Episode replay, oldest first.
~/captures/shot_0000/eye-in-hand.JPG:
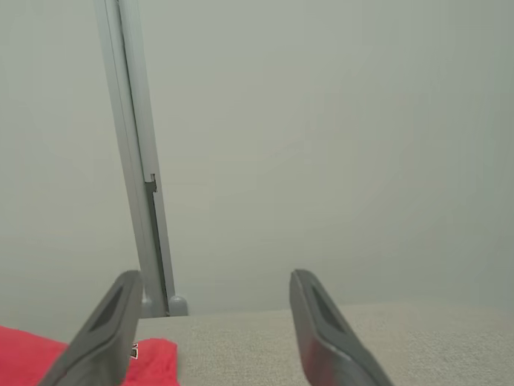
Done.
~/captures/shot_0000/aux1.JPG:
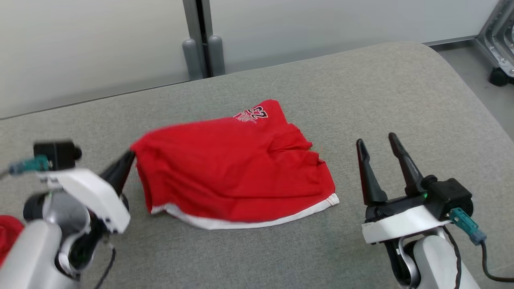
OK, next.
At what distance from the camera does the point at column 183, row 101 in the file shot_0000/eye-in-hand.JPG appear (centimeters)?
The point at column 183, row 101 in the file shot_0000/eye-in-hand.JPG sits about 66.5 centimeters away.
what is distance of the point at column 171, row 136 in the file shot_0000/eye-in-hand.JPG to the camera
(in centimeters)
67.5 centimeters or so.
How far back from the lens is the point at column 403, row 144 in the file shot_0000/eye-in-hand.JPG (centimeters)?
Estimated at 70.7 centimeters.
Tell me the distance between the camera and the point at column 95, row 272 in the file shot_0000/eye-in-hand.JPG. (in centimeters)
70.8 centimeters or so.
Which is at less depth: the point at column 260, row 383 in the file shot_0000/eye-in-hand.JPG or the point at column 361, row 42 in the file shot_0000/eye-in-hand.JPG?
The point at column 260, row 383 in the file shot_0000/eye-in-hand.JPG is the nearer one.
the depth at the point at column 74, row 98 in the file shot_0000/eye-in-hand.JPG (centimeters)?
Close to 64.4 centimeters.
